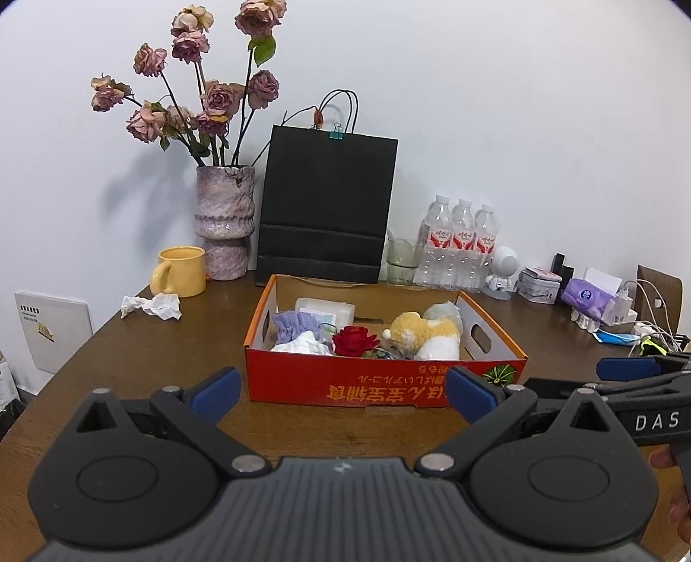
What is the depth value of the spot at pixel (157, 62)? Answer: About 15.8 in
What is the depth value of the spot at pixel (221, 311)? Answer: About 21.0 in
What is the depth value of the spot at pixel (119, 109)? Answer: About 23.2 in
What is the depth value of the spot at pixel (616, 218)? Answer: About 31.3 in
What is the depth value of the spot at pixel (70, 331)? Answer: About 30.4 in
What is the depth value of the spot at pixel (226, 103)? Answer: About 17.8 in
